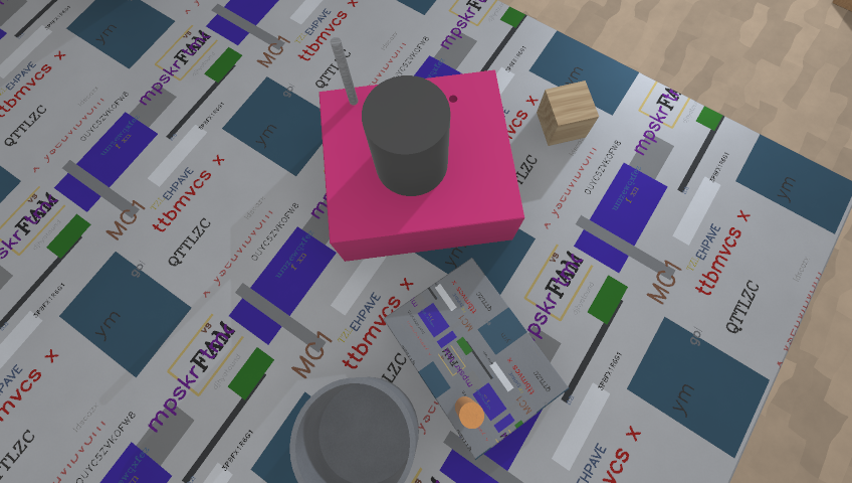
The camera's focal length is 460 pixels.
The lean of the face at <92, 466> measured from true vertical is 90 deg.
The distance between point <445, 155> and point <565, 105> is 4 inches.
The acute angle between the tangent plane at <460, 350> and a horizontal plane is 0 deg.
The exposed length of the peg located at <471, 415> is 2 inches.
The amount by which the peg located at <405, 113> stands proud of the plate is 2 inches.
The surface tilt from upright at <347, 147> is 90 deg.
